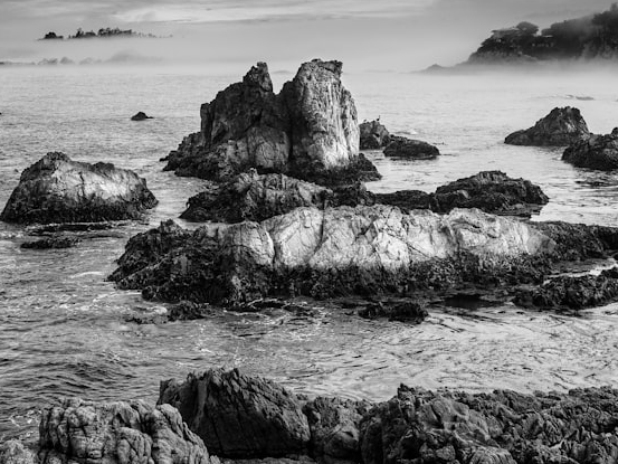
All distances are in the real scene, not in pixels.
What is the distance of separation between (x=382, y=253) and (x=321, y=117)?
2958 centimetres

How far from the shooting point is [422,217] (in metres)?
37.1

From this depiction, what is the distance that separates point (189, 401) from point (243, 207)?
26.9m

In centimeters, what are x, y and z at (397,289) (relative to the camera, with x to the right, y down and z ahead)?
(357, 231, 3447)

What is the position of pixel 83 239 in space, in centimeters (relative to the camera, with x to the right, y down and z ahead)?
(-1196, 43, 4333)

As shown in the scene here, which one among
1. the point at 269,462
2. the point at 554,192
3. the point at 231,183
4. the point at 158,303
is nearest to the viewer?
the point at 269,462

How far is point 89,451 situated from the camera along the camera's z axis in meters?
14.9

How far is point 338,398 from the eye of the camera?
23.2 metres

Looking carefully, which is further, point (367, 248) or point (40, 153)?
point (40, 153)

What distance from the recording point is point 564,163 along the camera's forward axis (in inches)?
2887

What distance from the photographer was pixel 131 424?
51.8 ft

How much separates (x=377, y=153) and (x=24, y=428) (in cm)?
6054

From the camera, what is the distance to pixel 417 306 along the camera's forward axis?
3186 centimetres

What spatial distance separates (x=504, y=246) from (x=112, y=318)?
17.3 m

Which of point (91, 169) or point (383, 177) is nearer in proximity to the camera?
point (91, 169)

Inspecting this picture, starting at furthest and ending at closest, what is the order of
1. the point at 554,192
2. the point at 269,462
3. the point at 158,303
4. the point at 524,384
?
the point at 554,192, the point at 158,303, the point at 524,384, the point at 269,462

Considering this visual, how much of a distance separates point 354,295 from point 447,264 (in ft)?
15.4

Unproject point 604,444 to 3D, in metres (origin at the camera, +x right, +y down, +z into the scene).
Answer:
(5.97, 4.31, 17.66)

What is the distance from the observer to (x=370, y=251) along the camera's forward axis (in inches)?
1386

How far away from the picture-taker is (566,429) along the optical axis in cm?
1893

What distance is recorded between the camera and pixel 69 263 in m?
38.7

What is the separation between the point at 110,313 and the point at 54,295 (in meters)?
3.61

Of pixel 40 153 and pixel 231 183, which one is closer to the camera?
pixel 231 183
